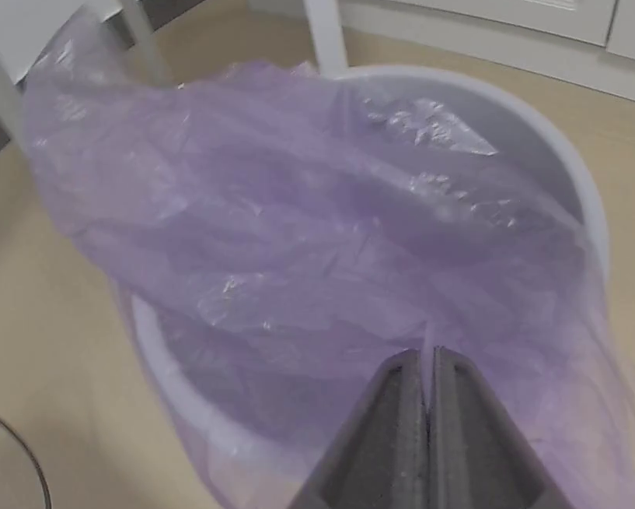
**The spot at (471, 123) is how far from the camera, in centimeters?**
22.1

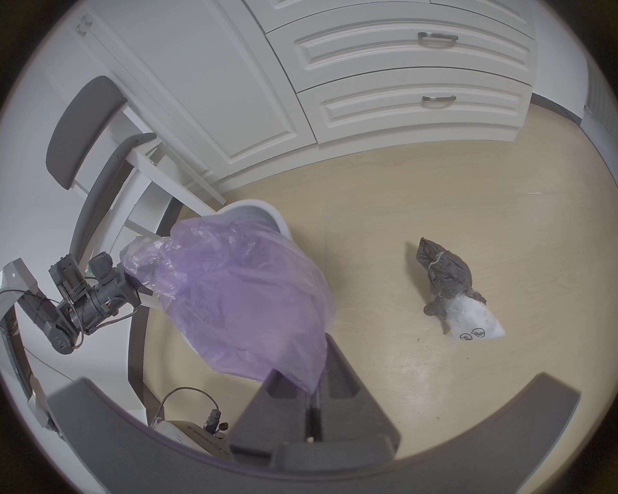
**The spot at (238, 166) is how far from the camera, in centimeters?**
59.6

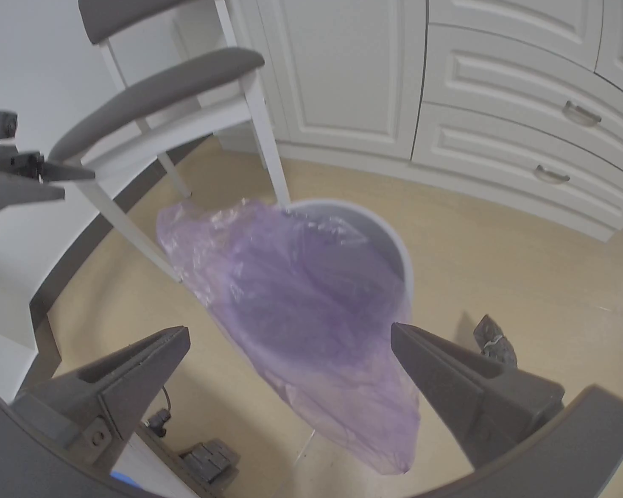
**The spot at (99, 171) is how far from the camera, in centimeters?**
24.3

